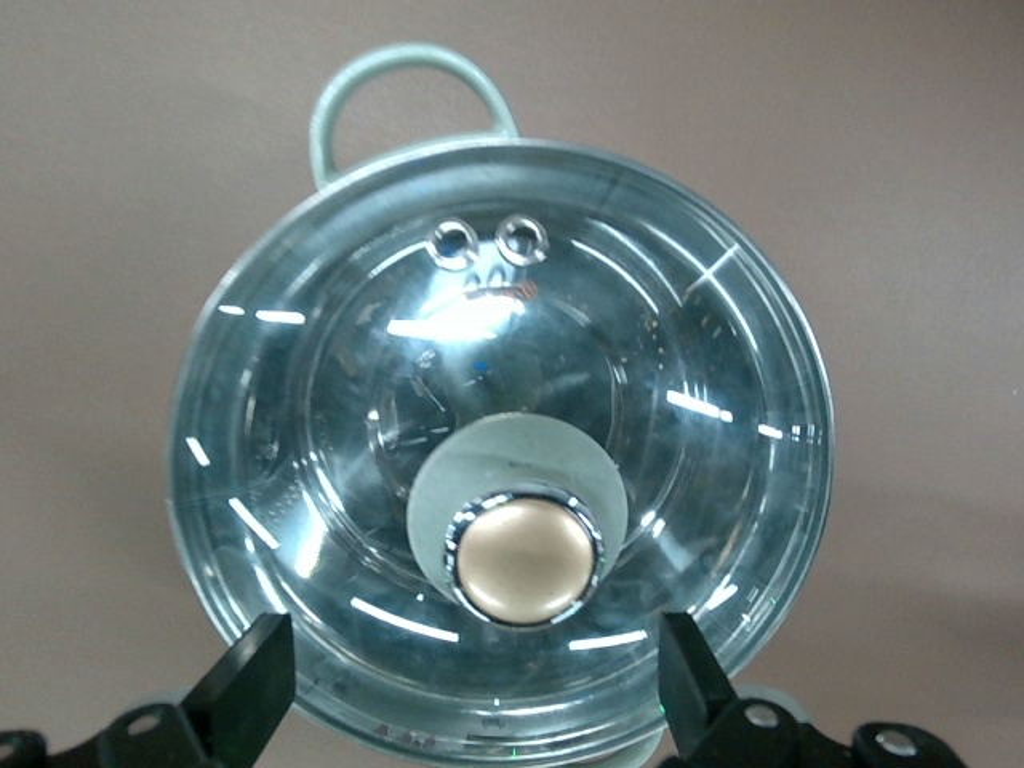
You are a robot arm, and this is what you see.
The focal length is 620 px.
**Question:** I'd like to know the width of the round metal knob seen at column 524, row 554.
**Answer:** about 4.0 cm

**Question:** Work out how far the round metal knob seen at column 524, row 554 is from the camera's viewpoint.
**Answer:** about 17.4 cm

